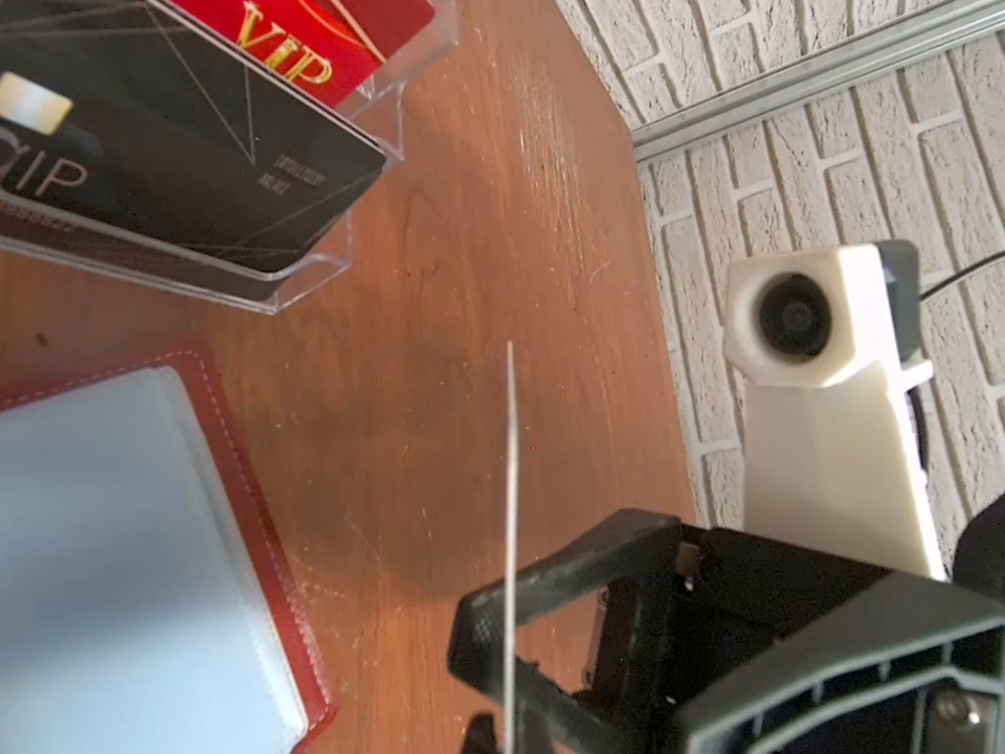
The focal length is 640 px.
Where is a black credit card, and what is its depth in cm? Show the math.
Location: (183, 155)
Edges: (82, 225), (210, 33)
Span in pixels = √((210 - 82)² + (225 - 33)²) = 231 px
Real span ≈ 4.8 cm
Depth = focal length · real span / span in pixels = 640 · 4.8 / 231 = 13.3 cm
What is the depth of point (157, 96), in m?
0.124
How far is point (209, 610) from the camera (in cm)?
14.9
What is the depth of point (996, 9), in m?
0.651
